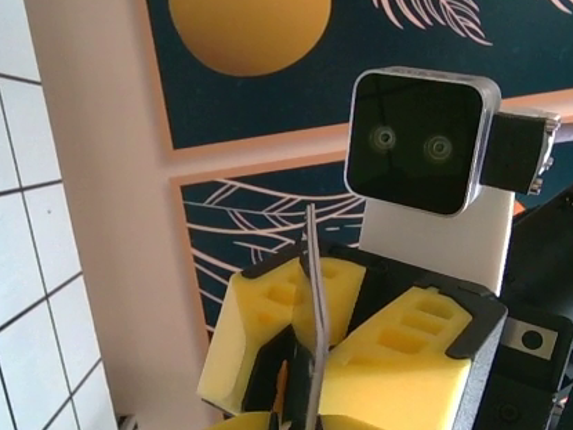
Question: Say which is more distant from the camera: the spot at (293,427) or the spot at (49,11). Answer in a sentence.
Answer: As for the spot at (293,427) and the spot at (49,11), the farther away is the spot at (49,11).

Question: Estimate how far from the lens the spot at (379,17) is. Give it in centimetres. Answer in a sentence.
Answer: The distance between the lens and the spot at (379,17) is 62.7 centimeters.

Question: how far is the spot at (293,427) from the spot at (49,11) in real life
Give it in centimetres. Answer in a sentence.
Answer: The distance separating the spot at (49,11) and the spot at (293,427) is roughly 63.4 centimeters.

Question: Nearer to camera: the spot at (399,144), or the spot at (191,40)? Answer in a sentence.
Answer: Out of the spot at (399,144) and the spot at (191,40), closest to the camera is the spot at (399,144).

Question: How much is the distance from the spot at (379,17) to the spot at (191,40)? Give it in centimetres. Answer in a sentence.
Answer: Between the spot at (379,17) and the spot at (191,40), the distance is 21.4 centimeters.

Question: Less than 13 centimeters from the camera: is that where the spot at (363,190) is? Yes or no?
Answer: No

